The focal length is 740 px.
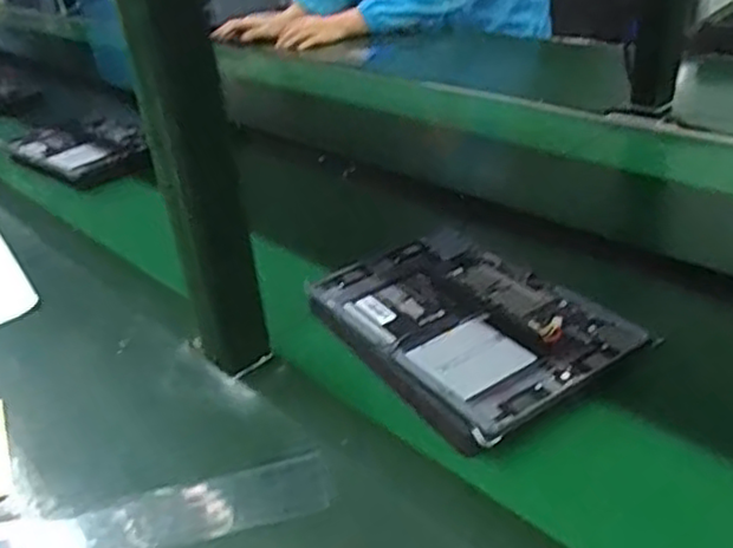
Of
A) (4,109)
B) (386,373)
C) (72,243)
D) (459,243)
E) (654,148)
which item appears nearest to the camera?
(386,373)

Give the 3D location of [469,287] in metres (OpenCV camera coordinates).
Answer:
(0.092, 0.012, 0.659)

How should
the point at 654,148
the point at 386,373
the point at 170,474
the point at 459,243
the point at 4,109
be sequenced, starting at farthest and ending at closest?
1. the point at 4,109
2. the point at 654,148
3. the point at 459,243
4. the point at 386,373
5. the point at 170,474

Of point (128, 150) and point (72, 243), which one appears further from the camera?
point (128, 150)

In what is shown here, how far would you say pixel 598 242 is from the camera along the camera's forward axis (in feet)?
2.509

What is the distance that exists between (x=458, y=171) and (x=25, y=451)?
42.32 inches

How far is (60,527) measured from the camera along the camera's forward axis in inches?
19.91

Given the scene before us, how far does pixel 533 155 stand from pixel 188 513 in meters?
1.101

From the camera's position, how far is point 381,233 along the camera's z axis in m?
0.958

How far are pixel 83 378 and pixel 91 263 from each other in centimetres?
20.2

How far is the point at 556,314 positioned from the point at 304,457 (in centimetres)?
23.5

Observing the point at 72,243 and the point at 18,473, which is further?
the point at 72,243

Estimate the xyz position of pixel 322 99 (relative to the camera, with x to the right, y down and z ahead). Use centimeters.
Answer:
(-8.1, -31.7, 134.7)

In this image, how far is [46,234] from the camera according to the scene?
91.2cm

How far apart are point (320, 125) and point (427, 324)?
2.750ft

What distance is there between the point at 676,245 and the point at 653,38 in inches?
11.23

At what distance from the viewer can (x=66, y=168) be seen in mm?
1128

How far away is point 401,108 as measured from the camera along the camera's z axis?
138.9 centimetres

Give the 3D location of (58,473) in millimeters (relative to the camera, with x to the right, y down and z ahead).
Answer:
(-229, 148, 551)

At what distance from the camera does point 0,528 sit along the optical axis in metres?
0.509

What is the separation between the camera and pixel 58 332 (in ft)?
2.370

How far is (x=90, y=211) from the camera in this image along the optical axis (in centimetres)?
96.5

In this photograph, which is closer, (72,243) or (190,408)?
(190,408)
